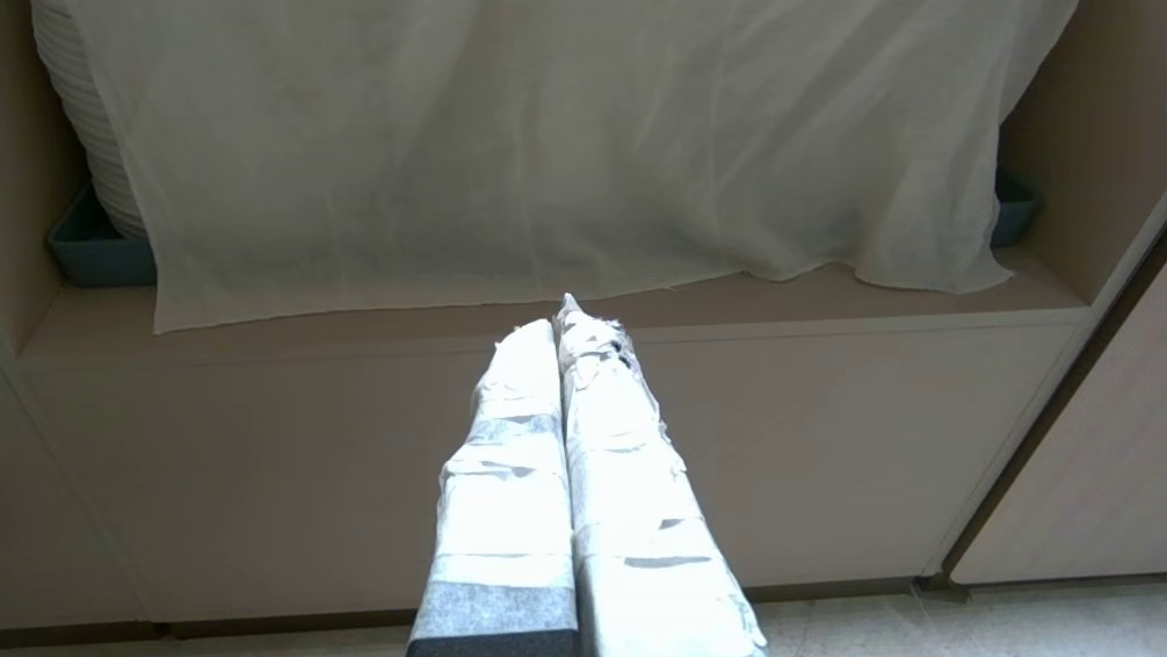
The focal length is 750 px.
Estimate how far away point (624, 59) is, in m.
0.496
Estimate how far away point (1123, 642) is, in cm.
74.3
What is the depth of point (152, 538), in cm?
66.0
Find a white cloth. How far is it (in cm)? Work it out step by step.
Location: (428, 130)
Endpoints: (120, 144), (995, 144)
Size in pixels = 995 - 120 = 875 px
Physical size ≈ 60.9 cm
Distance = focal length × physical size / size in pixels = 750 × 60.9 / 875 = 52.2 cm
